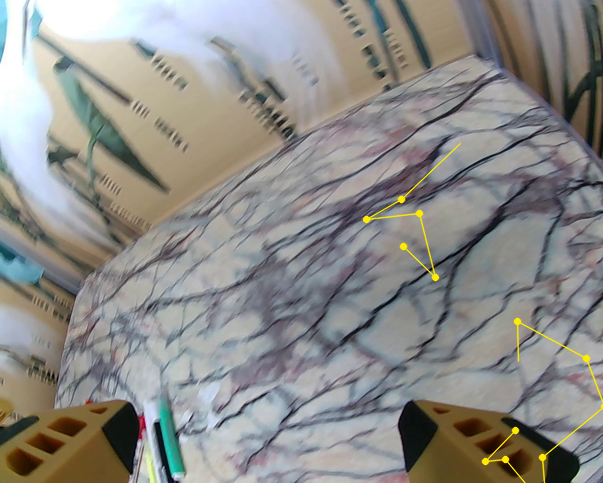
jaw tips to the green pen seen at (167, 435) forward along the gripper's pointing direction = 0.118 m
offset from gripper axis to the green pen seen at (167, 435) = 0.129 m to the left; 0.268 m down
